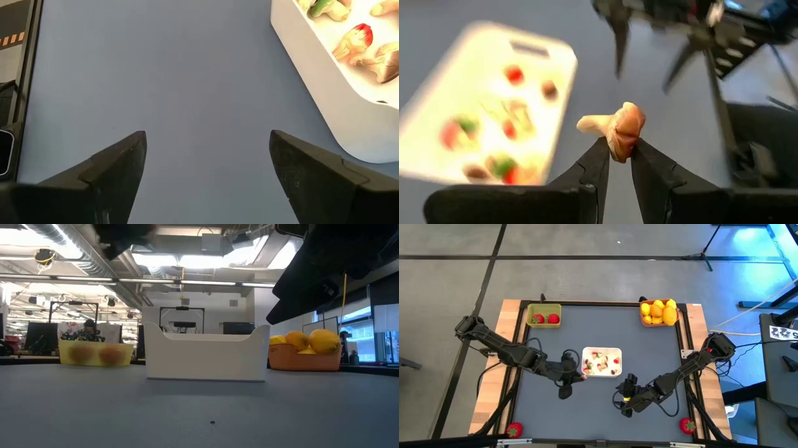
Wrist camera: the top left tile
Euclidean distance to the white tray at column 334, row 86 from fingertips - 10.5 centimetres.
